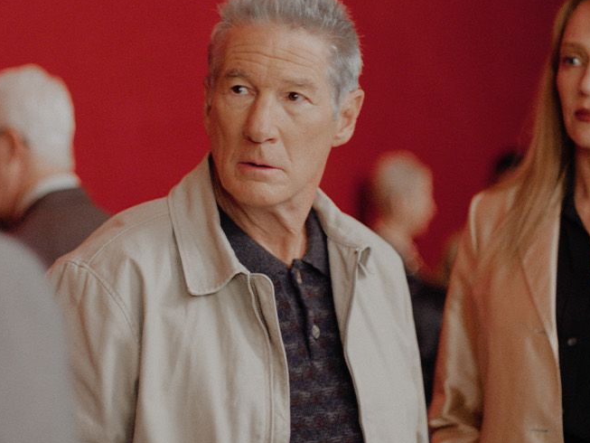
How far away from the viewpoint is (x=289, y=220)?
2.19 m

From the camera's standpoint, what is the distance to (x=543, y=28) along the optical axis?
7.90 meters

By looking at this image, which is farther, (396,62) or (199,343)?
(396,62)

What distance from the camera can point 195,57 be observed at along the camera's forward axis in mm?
4625

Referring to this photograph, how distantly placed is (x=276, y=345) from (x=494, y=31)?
5520 mm

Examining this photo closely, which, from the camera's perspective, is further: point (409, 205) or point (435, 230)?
point (435, 230)

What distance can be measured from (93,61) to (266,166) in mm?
2266

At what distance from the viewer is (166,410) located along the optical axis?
6.40 feet

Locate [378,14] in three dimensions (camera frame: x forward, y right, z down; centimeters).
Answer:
(607, 40, -99)

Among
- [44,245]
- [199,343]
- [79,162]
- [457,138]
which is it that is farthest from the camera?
[457,138]

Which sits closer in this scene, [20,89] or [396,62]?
[20,89]

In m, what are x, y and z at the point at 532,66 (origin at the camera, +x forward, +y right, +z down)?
(7.85, 1.45, -0.95)

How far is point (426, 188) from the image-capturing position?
19.4ft

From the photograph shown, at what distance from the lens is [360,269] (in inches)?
88.2

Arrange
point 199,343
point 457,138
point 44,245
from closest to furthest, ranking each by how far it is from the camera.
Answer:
point 199,343 → point 44,245 → point 457,138

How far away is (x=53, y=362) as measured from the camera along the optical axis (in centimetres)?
109

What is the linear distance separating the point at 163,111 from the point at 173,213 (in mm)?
2469

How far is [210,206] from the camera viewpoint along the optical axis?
2.12 meters

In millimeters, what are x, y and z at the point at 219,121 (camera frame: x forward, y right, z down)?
(2161, -130, -171)

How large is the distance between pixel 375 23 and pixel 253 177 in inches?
159

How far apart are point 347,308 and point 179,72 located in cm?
256

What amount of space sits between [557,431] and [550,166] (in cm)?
58

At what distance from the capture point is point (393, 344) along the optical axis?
2250 mm
